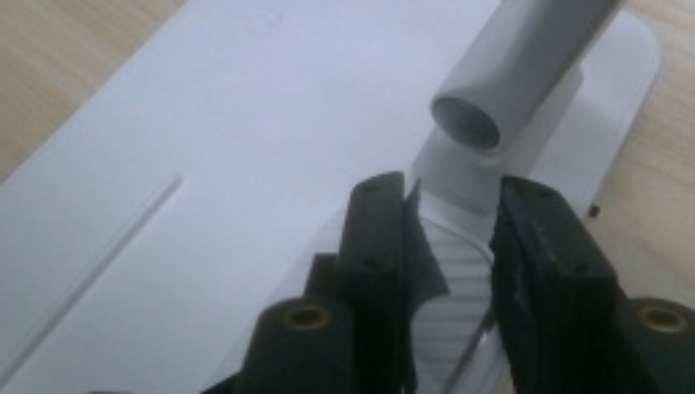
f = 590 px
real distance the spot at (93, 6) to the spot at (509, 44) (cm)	15.3
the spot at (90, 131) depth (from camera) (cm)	16.7
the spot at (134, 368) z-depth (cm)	13.3
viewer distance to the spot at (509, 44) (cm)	9.4
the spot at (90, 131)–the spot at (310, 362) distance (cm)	12.7
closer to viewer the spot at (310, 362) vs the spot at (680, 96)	spot at (310, 362)
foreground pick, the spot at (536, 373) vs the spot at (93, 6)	spot at (536, 373)
